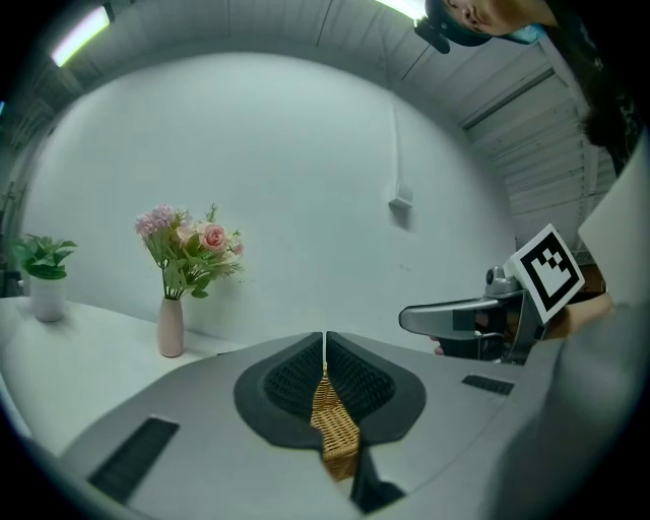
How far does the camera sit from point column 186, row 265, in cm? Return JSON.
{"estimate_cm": 22.5}
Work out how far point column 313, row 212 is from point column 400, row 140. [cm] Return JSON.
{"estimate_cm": 63.6}
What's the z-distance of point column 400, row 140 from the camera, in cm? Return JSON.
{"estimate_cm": 61.8}
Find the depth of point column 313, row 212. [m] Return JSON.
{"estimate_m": 0.466}
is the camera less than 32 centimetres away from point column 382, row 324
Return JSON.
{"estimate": false}
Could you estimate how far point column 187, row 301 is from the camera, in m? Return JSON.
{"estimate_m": 0.346}
